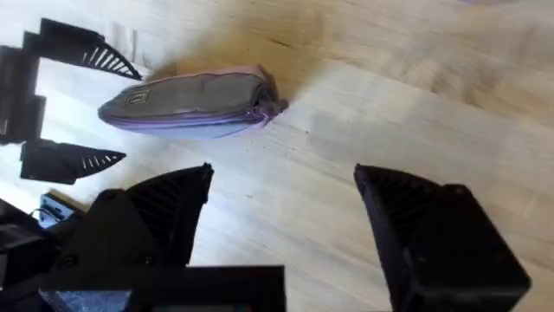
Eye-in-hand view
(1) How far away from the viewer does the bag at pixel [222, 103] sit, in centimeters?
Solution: 35.4 centimeters
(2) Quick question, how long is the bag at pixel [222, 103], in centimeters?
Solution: 21.6 centimeters
